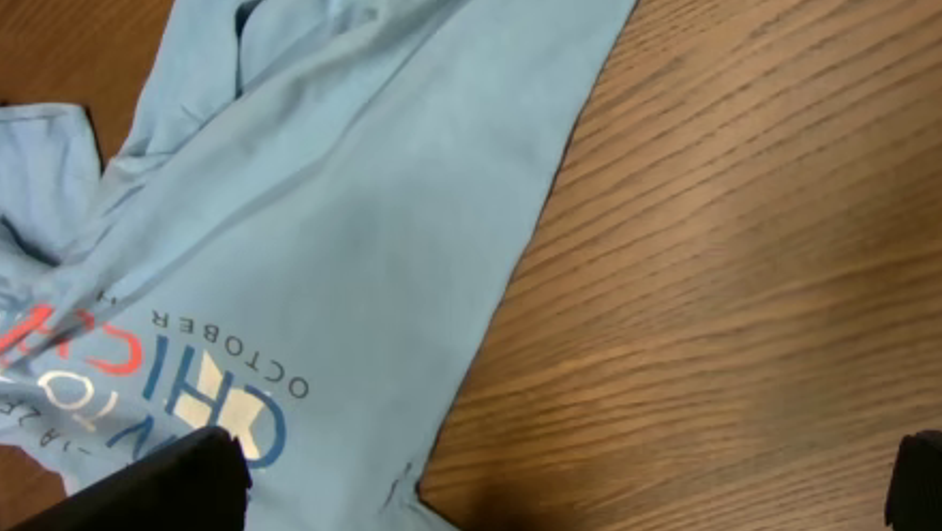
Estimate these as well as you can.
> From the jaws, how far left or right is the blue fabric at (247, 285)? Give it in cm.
20.4 cm to the left, more or less.
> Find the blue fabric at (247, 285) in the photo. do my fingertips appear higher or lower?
In the photo, the fingertips appear lower than the blue fabric at (247, 285).
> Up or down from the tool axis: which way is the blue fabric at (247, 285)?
It's down in the gripper's frame.
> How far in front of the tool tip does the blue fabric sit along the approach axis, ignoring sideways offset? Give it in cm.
Approx. 30.4 cm.
